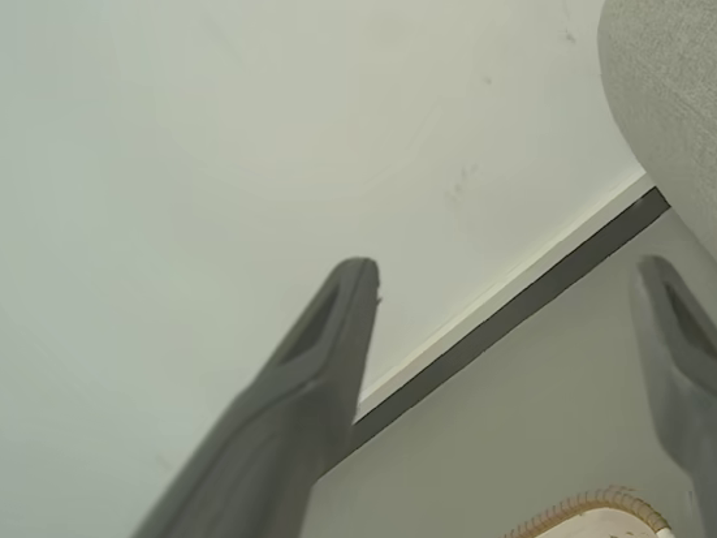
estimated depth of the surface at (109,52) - 63.4 cm
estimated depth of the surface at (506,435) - 72.9 cm
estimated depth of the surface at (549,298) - 77.5 cm
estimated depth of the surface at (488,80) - 62.4 cm
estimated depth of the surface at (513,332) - 81.3 cm
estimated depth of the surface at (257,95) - 64.9 cm
